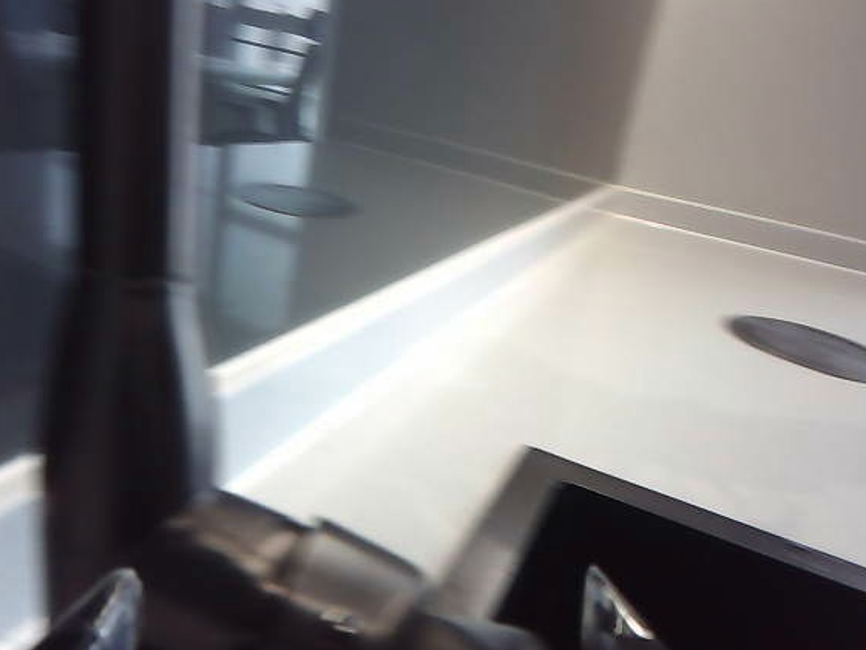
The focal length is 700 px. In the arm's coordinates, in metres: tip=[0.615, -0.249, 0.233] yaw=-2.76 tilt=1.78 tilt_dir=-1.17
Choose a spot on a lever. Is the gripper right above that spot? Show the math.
Lever: at (338, 604)
Spot straight below the gripper: below the image
Gap right in the image ≈ -0.006 m
Gap up in the image ≈ 0.040 m
Image right, in the arm's axes = (cos(yaw), sin(yaw)) = (cos(-2.76), sin(-2.76)) = (-0.928, -0.372)
Image up, in the arm's axes = (-sin(yaw), cos(yaw)) = (0.372, -0.928)
Move = gap right × image right + gap up × image up = -0.006 × (-0.928, -0.372) + 0.040 × (0.372, -0.928) = (0.020, -0.035) m
Goal = tip + move = (0.615, -0.249) + (0.020, -0.035) = (0.635, -0.284) m
Length of the move = √(0.020² + (-0.035)²) = 0.040 m
Lined up (within 0.02 m)? 0.040 ≥ 0.02, so no
